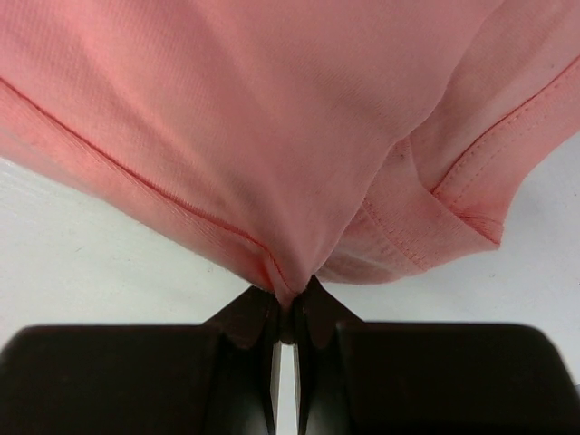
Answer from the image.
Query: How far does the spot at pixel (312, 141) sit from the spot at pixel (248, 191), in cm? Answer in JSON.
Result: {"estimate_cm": 2.6}
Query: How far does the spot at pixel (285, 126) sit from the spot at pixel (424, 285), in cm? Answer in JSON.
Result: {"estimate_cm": 10.6}
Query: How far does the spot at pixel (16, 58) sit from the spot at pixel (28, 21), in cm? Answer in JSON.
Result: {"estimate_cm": 1.1}
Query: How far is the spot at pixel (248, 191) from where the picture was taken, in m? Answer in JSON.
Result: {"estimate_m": 0.117}
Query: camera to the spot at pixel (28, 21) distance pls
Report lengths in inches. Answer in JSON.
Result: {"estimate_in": 3.7}
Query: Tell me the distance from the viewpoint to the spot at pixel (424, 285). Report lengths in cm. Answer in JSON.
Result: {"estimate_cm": 16.9}
